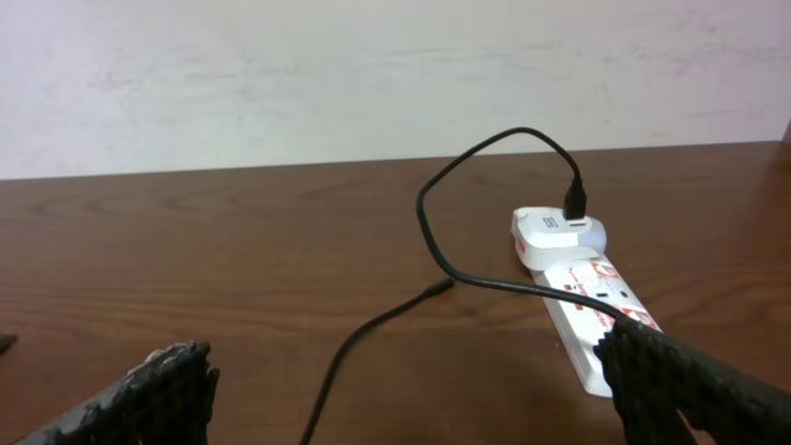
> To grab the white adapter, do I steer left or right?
right
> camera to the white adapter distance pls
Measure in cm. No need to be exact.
33 centimeters
